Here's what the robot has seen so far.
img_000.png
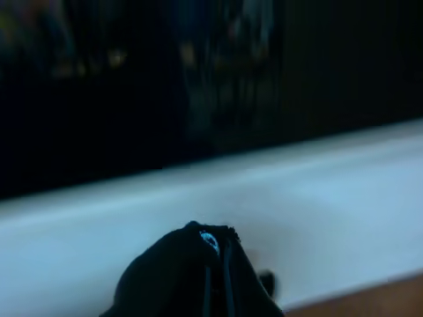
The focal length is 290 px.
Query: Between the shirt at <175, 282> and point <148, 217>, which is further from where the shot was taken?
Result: Point <148, 217>
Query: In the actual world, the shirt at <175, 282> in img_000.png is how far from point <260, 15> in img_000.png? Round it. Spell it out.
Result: Thirty-seven centimetres
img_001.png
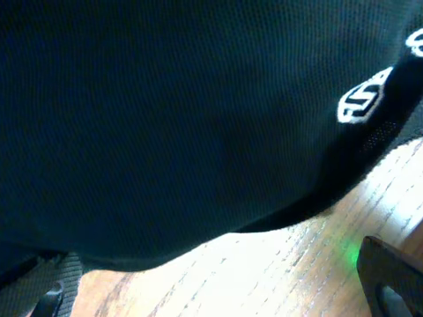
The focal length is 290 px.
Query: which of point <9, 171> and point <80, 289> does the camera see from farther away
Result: Point <80, 289>
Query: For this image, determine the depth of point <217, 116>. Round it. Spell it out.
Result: Eight centimetres
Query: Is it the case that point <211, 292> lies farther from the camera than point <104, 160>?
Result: Yes
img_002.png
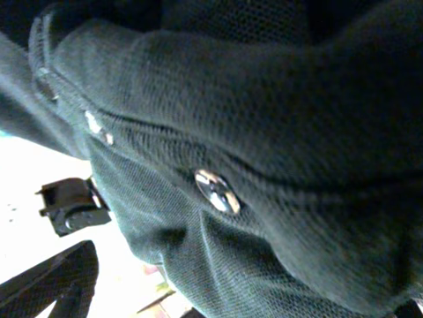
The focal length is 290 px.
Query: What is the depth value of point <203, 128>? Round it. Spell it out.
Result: Seven centimetres
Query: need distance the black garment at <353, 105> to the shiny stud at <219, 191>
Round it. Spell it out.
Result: Four centimetres
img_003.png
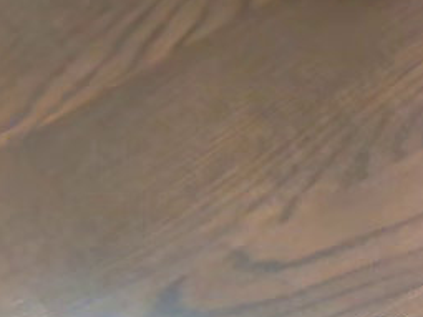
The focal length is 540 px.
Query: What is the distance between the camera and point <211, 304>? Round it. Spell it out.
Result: Forty-seven centimetres
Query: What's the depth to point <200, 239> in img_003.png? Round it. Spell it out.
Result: Forty-eight centimetres
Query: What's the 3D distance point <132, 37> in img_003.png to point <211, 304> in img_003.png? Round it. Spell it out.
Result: Twenty-five centimetres
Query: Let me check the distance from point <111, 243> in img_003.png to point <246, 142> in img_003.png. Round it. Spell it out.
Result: Fifteen centimetres
